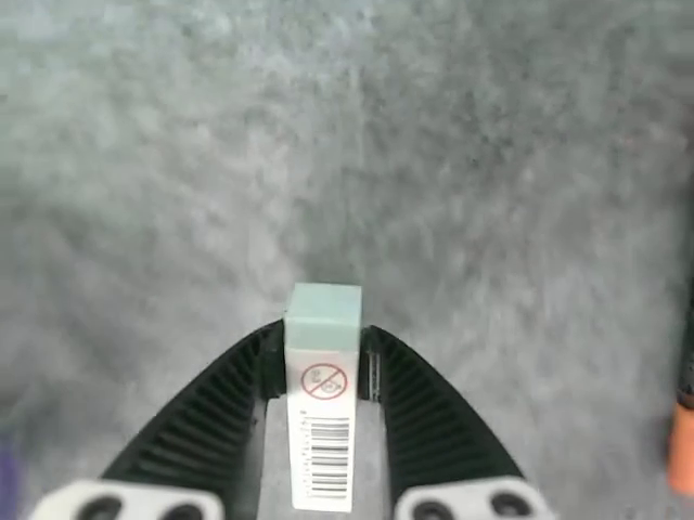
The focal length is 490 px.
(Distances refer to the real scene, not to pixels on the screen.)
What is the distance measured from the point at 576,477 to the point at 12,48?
217 millimetres

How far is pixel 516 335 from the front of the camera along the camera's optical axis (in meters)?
0.152

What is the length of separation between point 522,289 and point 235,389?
0.087 meters

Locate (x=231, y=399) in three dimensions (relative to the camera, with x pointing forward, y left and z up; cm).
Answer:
(10.0, 2.6, -2.8)

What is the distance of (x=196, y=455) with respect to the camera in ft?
0.279

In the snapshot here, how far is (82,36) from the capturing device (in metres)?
0.115

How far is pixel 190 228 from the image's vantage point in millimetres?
136

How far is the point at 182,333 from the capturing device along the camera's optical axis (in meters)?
0.152

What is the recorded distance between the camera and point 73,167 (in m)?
0.129

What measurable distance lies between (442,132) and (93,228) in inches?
3.89

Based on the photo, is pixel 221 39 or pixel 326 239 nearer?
pixel 221 39

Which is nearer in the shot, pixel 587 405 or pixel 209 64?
pixel 209 64

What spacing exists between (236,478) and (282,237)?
0.230 ft

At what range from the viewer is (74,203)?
0.134 m

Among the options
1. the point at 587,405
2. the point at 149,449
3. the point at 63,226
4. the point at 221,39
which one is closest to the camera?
the point at 149,449

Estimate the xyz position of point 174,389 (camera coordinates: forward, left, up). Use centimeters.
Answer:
(16.2, 6.1, -4.2)

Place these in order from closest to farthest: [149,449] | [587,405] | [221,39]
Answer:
[149,449], [221,39], [587,405]

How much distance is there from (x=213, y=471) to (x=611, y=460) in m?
0.152

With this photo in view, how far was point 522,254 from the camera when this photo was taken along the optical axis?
5.51 inches

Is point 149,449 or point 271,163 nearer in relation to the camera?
point 149,449

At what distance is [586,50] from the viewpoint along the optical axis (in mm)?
116

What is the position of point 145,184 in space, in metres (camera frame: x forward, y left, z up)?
(0.131, 0.057, 0.020)

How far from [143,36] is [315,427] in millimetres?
104
